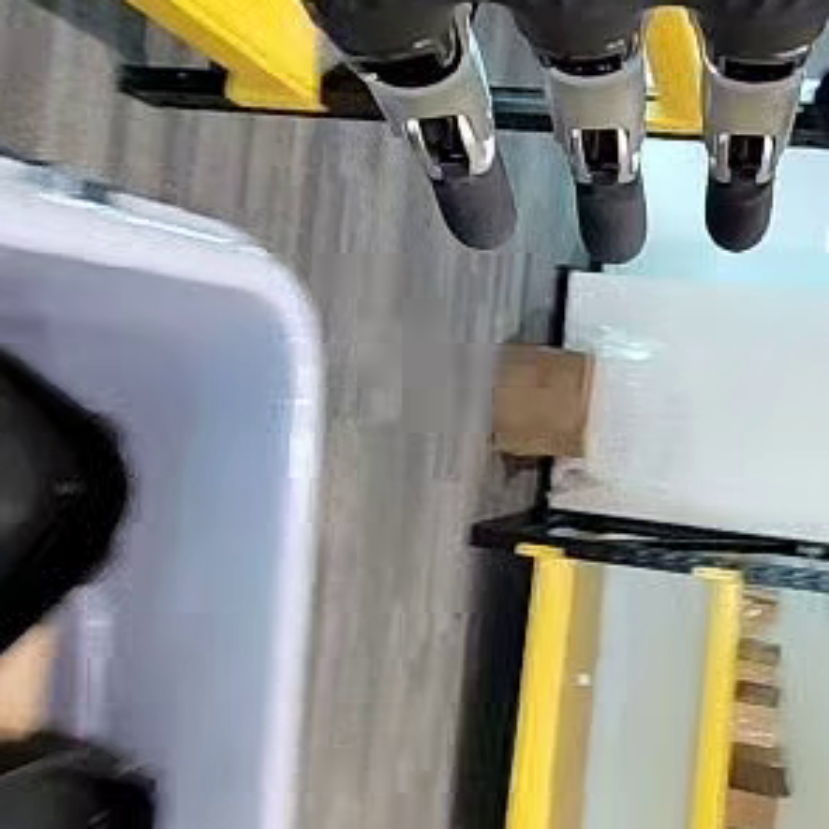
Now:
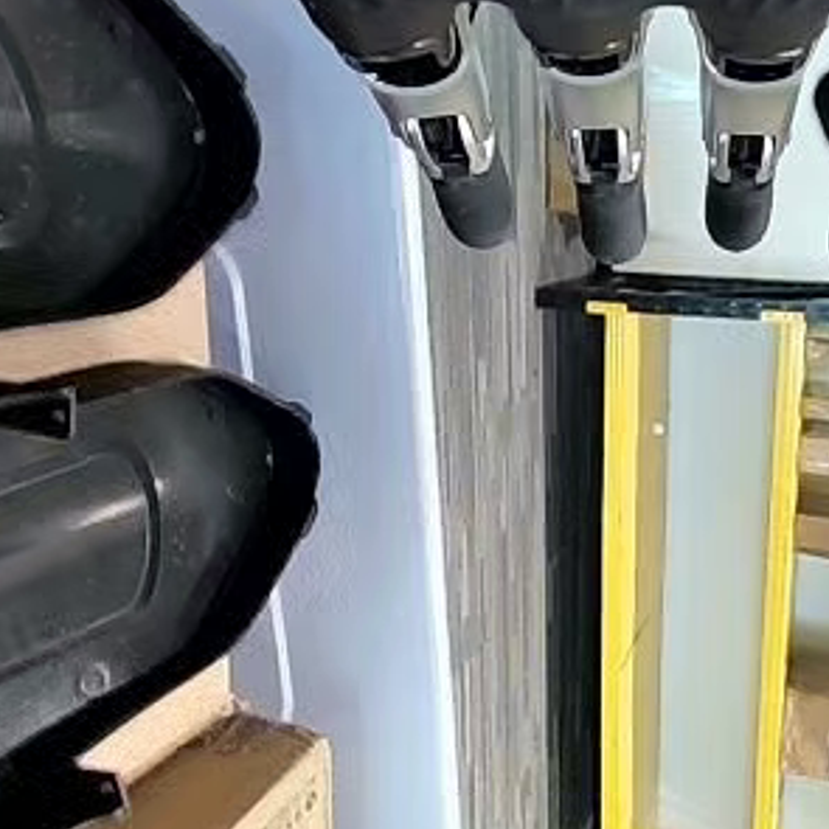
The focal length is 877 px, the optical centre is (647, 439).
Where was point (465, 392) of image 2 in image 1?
[380, 642]
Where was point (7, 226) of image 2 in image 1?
out of view
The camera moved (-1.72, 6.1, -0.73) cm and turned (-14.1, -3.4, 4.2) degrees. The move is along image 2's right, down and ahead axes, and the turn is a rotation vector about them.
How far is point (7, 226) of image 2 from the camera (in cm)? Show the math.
Same point in image 1: out of view, so can't triangulate
Depth: about 24.1 cm
